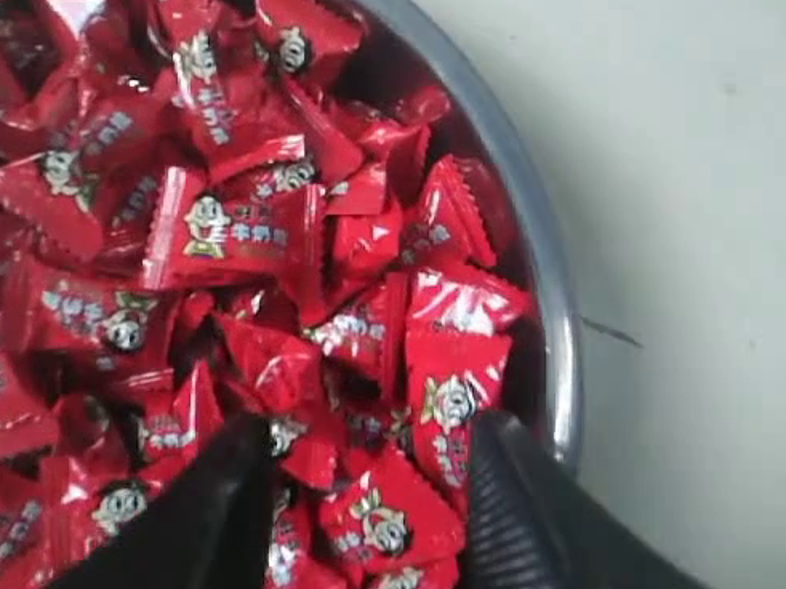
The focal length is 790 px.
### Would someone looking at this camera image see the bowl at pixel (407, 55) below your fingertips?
no

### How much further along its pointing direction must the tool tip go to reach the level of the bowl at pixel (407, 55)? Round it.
9 cm

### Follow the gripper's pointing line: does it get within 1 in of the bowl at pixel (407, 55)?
no

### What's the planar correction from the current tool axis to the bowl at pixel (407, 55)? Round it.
1 cm right, 5 cm up

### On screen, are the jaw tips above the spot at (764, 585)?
yes

